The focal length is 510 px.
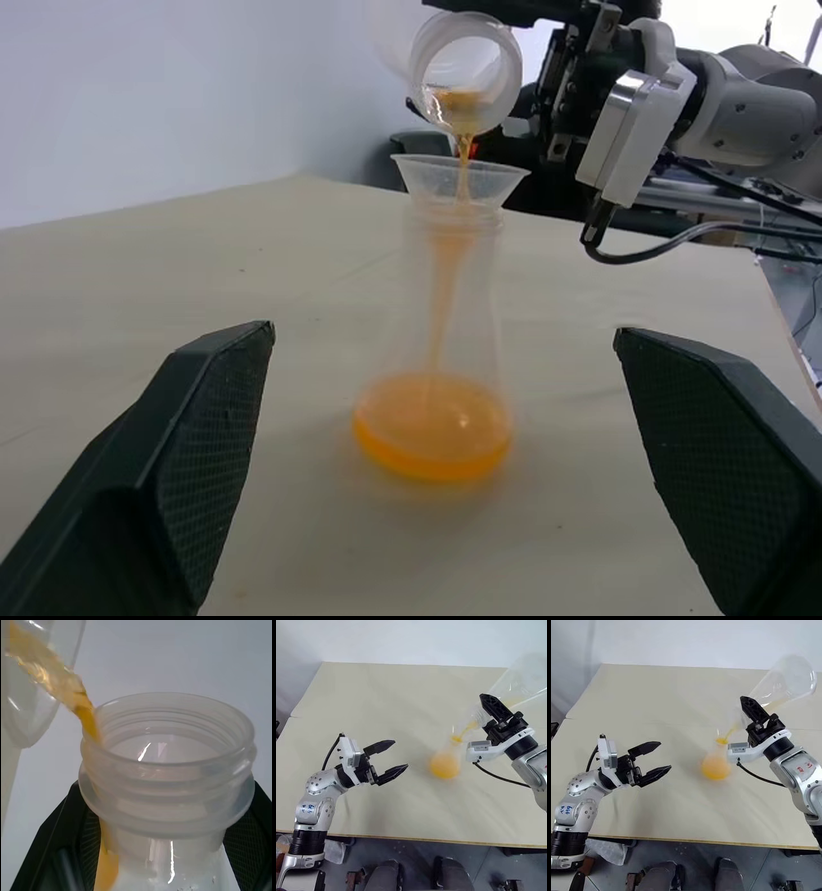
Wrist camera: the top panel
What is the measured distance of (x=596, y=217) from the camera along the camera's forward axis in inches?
9.78

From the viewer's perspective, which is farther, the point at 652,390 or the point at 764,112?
the point at 764,112

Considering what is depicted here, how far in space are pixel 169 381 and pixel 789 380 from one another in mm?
474

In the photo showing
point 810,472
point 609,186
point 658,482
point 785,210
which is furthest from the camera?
point 785,210

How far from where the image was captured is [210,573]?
0.235ft

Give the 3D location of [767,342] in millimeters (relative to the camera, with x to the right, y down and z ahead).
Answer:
(335, 32, 470)

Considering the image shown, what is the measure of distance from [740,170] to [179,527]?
329 millimetres

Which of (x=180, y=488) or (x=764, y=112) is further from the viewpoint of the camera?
(x=764, y=112)

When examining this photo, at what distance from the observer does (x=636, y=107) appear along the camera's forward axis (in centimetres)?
19.7

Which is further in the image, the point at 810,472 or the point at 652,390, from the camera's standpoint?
the point at 652,390

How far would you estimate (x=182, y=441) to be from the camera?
63mm

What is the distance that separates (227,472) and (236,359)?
0.017 metres

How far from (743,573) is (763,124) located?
0.906 ft

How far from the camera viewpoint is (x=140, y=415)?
6.3 centimetres

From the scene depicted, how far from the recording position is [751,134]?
0.266 metres

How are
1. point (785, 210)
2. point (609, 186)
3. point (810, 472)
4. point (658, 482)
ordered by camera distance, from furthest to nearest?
point (785, 210), point (609, 186), point (658, 482), point (810, 472)

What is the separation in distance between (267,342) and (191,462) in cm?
3.6

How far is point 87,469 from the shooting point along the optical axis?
57mm

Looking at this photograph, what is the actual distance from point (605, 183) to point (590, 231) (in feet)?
0.155

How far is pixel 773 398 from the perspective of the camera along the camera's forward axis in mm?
68

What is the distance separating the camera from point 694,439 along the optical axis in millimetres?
76

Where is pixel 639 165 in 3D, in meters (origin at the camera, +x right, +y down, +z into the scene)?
(0.095, -0.060, 0.209)

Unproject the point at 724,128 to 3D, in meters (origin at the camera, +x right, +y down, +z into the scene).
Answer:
(0.164, -0.095, 0.262)
